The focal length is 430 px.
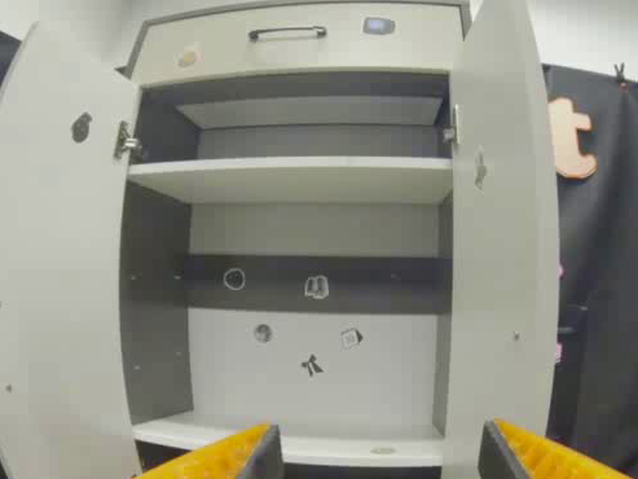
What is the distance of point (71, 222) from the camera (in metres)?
0.451

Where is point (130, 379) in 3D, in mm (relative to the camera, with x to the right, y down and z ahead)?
(-305, 241, 571)

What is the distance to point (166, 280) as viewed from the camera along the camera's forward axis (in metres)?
0.729

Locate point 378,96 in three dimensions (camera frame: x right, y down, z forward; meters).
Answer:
(0.092, -0.271, 0.646)

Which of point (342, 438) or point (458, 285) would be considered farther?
point (342, 438)

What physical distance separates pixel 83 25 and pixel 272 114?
1.353 metres

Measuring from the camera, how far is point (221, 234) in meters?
0.835

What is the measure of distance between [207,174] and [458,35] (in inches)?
17.50

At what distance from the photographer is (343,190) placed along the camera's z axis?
2.311 feet

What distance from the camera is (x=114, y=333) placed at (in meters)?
0.539

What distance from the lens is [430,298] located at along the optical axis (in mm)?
768

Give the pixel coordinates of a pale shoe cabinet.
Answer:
(299, 181)

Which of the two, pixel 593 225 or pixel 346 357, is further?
pixel 593 225

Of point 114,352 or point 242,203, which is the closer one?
point 114,352

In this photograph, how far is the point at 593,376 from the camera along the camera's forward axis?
0.915 meters

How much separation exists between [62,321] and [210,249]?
0.425 m

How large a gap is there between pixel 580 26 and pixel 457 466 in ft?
5.483

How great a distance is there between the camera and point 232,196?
2.503 feet
